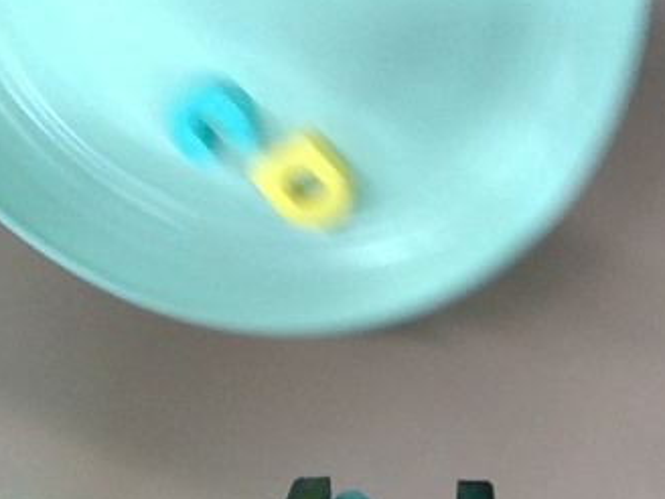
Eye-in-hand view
Prompt: depth from camera for point (29, 435)
[A] 559mm
[B] 956mm
[C] 327mm
Response: [C] 327mm

Prompt: What depth does the camera see point (544, 382) at?
[A] 426mm
[B] 153mm
[C] 91mm
[D] 255mm
Response: [D] 255mm

Prompt: Can you estimate how far point (130, 248) is from point (309, 284)?
[A] 91mm
[B] 54mm
Response: [B] 54mm

Prompt: Figure out whether point (130, 248) or point (540, 155) is nearer the camera.
[A] point (540, 155)
[B] point (130, 248)
Response: [A] point (540, 155)

